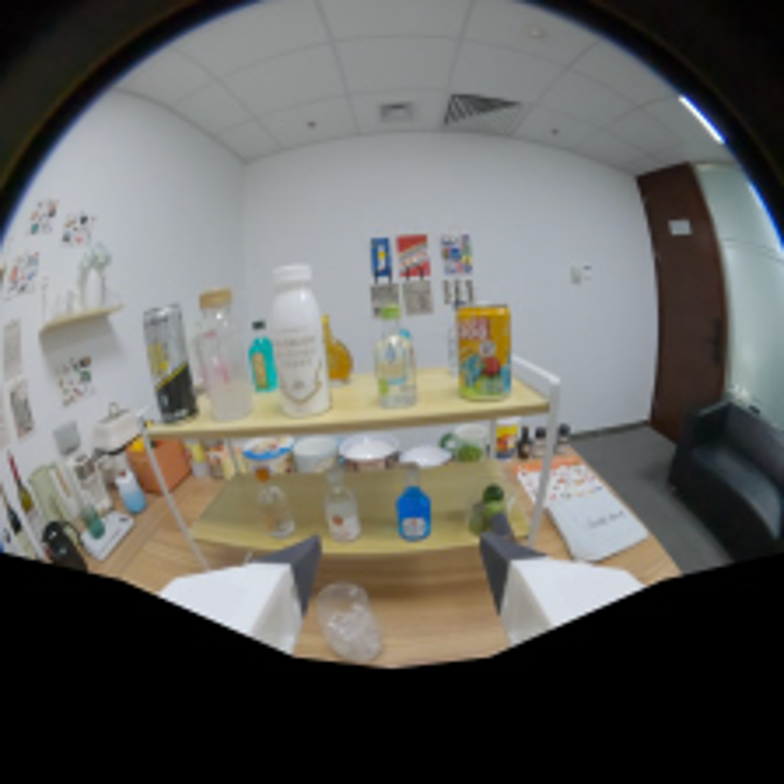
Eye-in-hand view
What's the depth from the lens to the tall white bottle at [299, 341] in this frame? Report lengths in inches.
It's 10.7 in away.
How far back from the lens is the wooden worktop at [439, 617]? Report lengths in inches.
Roughly 14.2 in from the viewpoint.
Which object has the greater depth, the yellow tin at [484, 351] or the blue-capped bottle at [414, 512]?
The blue-capped bottle is further away.
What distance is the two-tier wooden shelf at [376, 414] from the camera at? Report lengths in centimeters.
About 28.8 cm.
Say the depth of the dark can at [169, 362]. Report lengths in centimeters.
28.2 cm or so.
